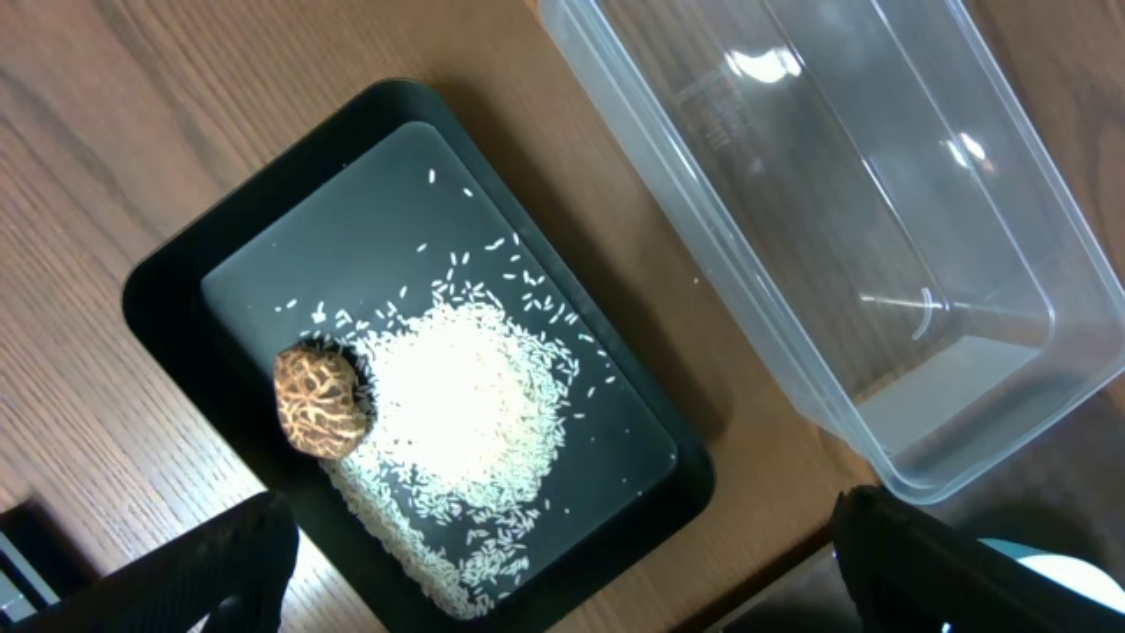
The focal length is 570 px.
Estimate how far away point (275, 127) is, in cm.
30.9
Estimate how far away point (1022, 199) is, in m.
0.255
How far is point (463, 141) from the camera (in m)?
0.303
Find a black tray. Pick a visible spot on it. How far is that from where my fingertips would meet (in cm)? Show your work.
Where the fingertips would meet: at (561, 519), depth ≈ 9.5 cm
Black tray: at (243, 262), depth ≈ 31.2 cm
Forward = object depth - fingertip depth = 31.2 - 9.5 = 21.7 cm
Right of the fingertips ≈ -17.7 cm
Down from the fingertips ≈ -6.4 cm
Straight-line distance = sqrt(forward^2 + right^2 + down^2) = sqrt(21.7^2 + (-17.7)^2 + (-6.4)^2) = 28.7 cm
